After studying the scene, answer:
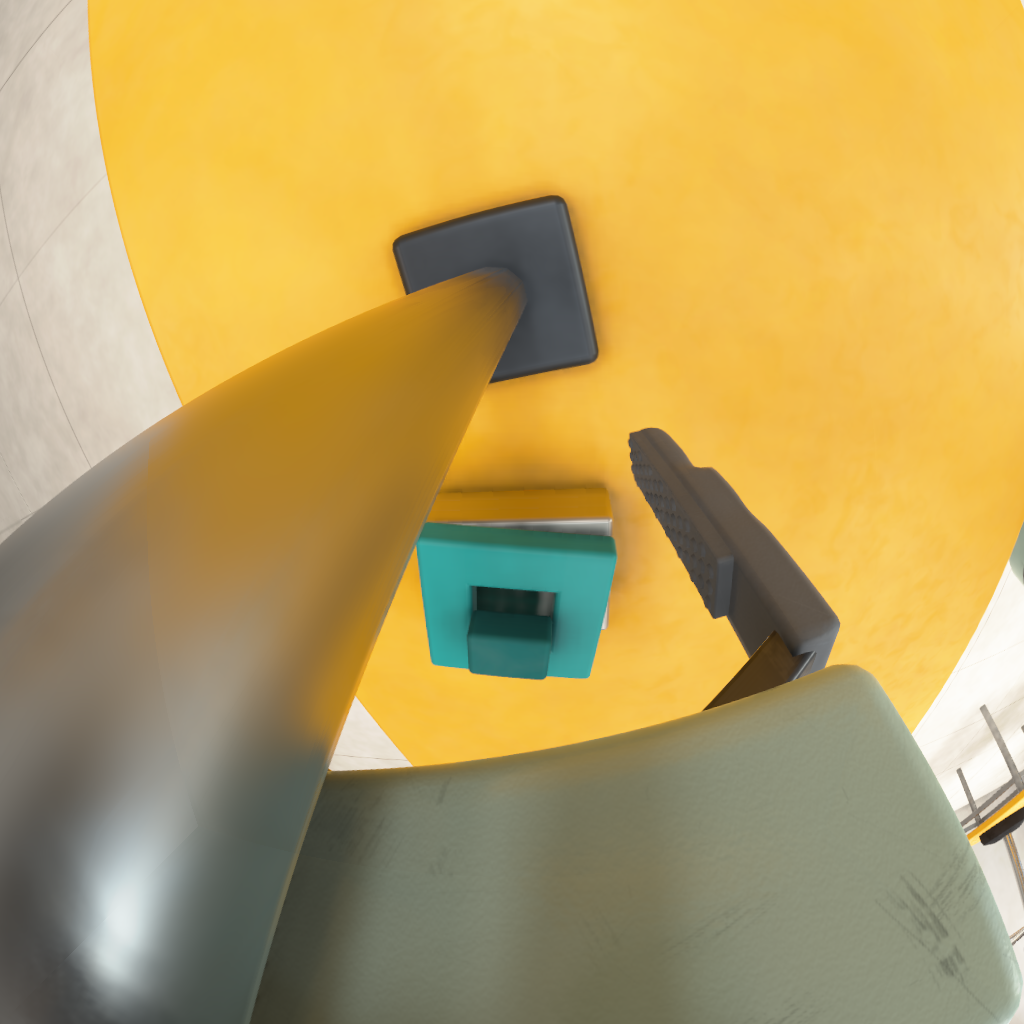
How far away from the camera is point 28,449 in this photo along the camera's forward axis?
4.150ft

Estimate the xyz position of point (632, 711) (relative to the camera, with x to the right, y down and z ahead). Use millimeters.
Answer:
(127, 210, 448)

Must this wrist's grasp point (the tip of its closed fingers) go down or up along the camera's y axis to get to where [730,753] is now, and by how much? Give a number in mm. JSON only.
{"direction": "down", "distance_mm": 28}

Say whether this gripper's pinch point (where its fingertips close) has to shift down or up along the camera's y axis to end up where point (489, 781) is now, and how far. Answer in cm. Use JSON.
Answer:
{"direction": "down", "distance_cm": 3.2}

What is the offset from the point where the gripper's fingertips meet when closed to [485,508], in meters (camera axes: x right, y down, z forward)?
(-0.012, 0.005, 0.162)

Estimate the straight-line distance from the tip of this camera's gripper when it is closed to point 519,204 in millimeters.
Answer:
170

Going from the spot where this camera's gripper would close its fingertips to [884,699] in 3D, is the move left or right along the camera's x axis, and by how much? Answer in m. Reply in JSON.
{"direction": "right", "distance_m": 0.041}

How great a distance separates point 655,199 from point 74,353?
1.816 meters

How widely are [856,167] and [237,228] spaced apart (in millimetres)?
391

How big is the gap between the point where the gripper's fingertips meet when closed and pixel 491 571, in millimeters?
148

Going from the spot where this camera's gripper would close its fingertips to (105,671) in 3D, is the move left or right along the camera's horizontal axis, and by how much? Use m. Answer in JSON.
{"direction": "left", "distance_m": 0.016}

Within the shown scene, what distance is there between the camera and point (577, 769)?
0.121ft

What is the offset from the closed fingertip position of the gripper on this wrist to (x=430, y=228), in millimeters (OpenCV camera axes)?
(-39, -146, 82)

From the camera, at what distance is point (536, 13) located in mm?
148

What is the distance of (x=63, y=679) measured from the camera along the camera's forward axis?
0.57 inches

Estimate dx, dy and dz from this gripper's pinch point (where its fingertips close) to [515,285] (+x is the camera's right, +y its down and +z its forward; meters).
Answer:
(0.007, -0.097, 0.062)

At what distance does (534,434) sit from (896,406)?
0.266m

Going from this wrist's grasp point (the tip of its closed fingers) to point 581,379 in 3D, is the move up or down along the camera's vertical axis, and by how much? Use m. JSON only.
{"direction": "up", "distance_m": 0.072}

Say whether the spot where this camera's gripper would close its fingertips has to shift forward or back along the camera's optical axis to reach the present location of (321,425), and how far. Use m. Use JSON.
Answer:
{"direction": "back", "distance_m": 0.092}

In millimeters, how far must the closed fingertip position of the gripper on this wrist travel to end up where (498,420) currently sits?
163
